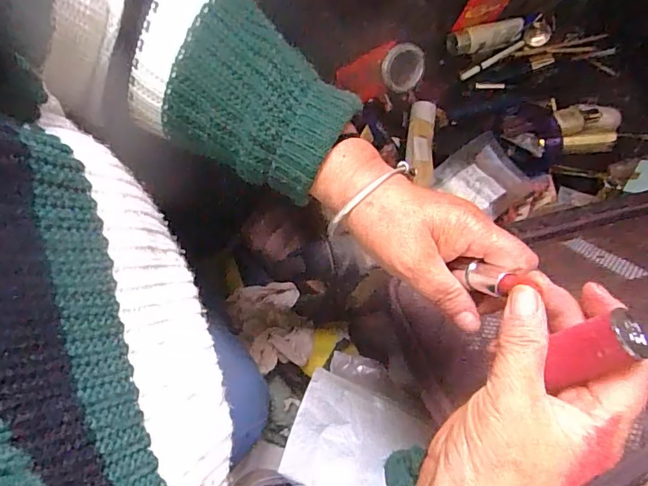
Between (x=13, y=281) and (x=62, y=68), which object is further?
(x=62, y=68)

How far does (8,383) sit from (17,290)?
0.113 feet

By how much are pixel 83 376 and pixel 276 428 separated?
476 mm

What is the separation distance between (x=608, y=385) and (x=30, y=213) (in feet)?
0.84

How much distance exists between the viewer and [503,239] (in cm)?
25.8

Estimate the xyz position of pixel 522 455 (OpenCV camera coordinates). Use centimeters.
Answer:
(8.3, 8.9, 20.4)

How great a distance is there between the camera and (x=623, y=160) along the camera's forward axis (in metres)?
0.70

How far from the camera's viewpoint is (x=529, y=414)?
209 millimetres

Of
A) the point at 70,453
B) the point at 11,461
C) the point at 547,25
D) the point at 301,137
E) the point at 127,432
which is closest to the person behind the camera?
the point at 11,461

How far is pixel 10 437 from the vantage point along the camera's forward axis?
0.531ft

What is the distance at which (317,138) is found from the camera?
282 millimetres

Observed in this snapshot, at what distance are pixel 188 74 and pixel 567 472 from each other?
0.28 metres

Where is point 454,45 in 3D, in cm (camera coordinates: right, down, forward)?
(19.7, -29.9, 73.5)

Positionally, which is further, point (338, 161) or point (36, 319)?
point (338, 161)

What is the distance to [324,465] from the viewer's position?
51.8cm

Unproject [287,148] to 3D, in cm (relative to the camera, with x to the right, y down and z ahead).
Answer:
(-2.1, -5.6, 28.4)

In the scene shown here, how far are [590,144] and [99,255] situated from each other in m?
0.70

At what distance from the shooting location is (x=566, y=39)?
0.73m

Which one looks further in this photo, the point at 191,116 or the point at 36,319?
the point at 191,116

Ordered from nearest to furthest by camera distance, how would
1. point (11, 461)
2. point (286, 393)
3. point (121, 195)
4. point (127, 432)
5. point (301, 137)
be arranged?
point (11, 461), point (127, 432), point (121, 195), point (301, 137), point (286, 393)

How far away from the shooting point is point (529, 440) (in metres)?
0.20

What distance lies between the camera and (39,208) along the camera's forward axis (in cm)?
19.8

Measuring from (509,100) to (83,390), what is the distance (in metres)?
0.70
